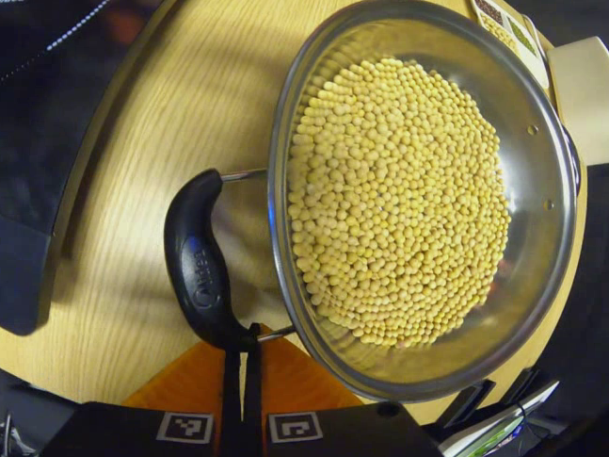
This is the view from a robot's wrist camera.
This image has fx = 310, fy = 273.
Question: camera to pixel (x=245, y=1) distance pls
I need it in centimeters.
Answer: 15.9 cm

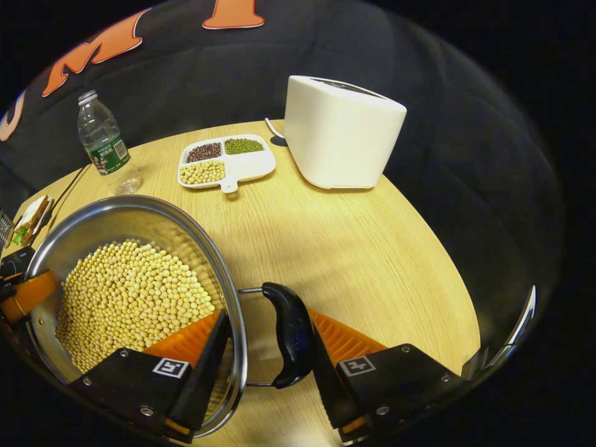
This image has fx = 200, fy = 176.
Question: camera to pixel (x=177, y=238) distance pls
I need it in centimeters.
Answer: 15.2 cm

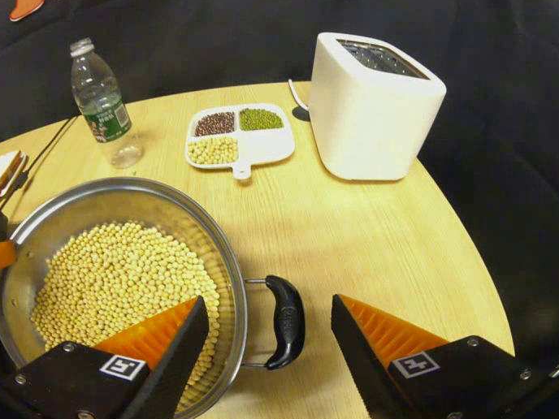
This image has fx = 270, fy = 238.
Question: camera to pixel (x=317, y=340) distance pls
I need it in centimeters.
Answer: 20.7 cm

